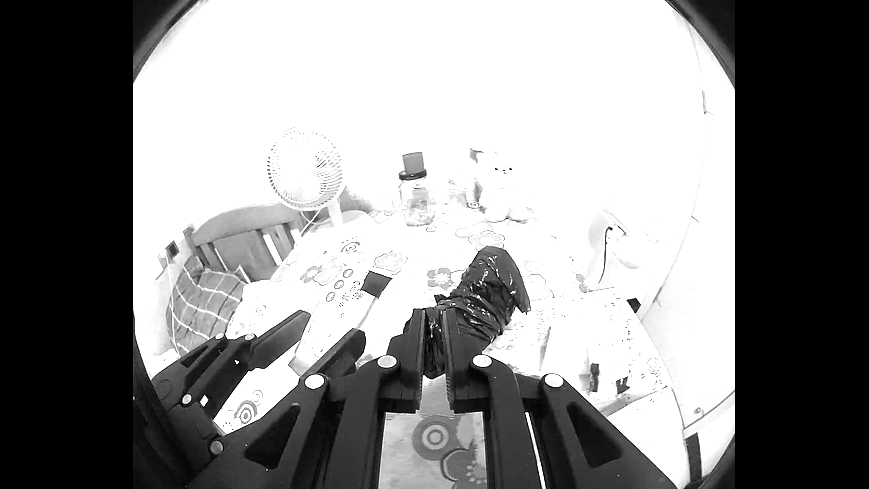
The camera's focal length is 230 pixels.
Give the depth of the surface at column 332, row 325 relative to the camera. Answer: About 13.5 cm.
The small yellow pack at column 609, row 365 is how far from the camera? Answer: About 16.9 cm.
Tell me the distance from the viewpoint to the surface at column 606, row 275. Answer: About 90.9 cm.
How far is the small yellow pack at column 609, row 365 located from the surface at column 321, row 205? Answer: About 63.2 cm.
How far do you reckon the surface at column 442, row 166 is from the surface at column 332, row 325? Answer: About 62.2 cm.
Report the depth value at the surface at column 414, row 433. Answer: About 21.2 cm.
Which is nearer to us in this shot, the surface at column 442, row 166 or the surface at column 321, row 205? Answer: The surface at column 321, row 205.
